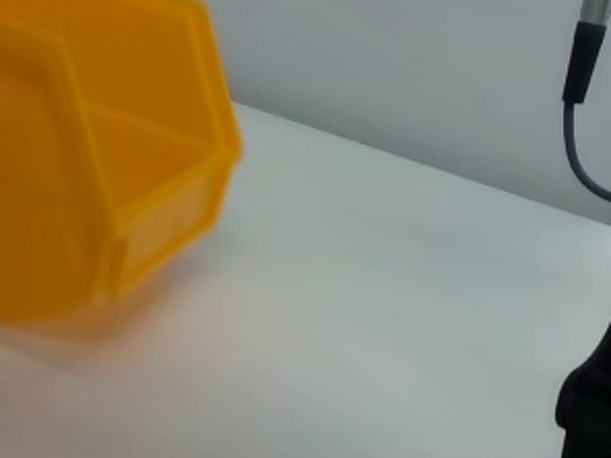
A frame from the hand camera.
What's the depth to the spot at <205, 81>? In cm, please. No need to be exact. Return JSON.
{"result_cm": 56}

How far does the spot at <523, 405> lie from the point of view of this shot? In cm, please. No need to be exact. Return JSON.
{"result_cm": 55}

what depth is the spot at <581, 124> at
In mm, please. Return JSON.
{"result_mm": 862}

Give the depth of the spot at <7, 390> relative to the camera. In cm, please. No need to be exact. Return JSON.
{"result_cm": 44}

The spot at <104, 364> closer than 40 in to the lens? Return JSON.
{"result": true}

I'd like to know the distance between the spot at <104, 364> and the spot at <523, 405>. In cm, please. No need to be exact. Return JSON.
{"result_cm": 18}

